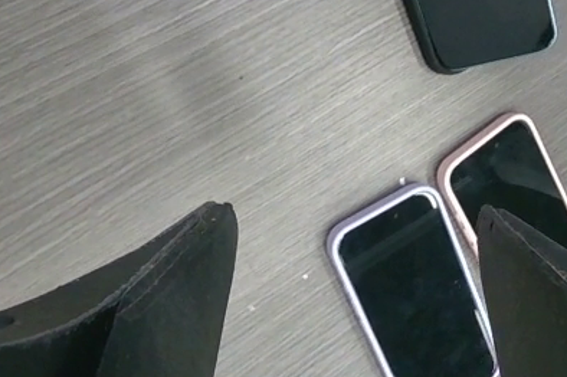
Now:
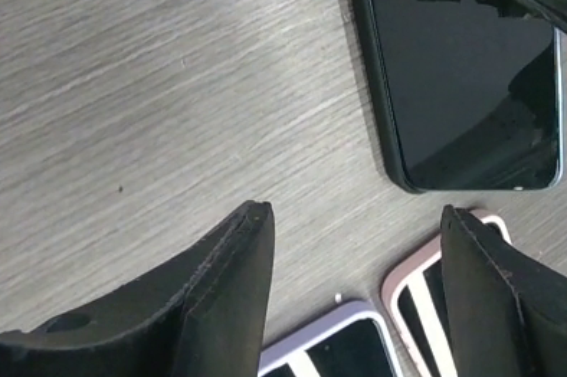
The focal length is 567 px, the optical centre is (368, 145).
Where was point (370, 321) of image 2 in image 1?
[430, 198]
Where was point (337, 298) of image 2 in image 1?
[401, 181]
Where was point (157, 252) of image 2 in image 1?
[266, 128]
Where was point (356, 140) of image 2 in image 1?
[404, 50]
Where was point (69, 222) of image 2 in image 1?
[208, 99]
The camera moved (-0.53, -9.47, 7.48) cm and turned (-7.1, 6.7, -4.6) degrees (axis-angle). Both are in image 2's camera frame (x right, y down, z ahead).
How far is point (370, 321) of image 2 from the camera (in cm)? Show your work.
Match in image 1: (430, 198)
Lens distortion: small
Corrected for the turn = (430, 198) rotated by (7.1, -6.7, 4.6) degrees = (362, 130)
Parallax in y = 130 − 321 = -191 px
Pixels from centre = 130 − 145 = -15 px
Depth = (focal length × move down − pixels from centre × move ahead) ÷ parallax = (567 × (-9.47) − (-15) × 7.48) ÷ (-191) = (-5369.49 − (-112.2)) ÷ (-191) = -5257.29 ÷ (-191) = 27.5 cm
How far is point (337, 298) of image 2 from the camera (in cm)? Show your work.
Match in image 1: (401, 181)
Lens distortion: small
Corrected for the turn = (401, 181) rotated by (7.1, -6.7, 4.6) degrees = (334, 111)
Parallax in y = 111 − 298 = -187 px
Pixels from centre = 111 − 145 = -34 px
Depth = (focal length × move down − pixels from centre × move ahead) ÷ parallax = (567 × (-9.47) − (-34) × 7.48) ÷ (-187) = (-5369.49 − (-254.32)) ÷ (-187) = -5115.17 ÷ (-187) = 27.4 cm
